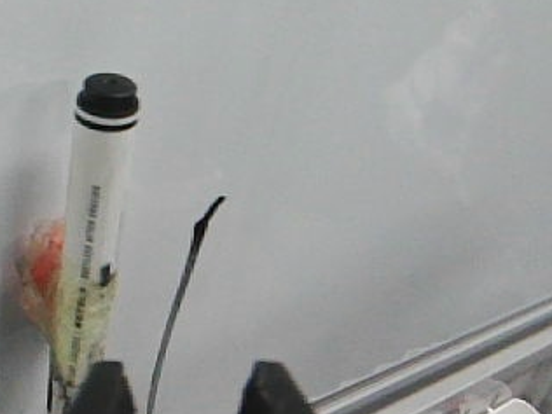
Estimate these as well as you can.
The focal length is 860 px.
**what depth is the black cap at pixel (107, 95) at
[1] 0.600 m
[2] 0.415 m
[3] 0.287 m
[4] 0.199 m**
4

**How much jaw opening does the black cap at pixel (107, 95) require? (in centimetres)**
1.4 cm

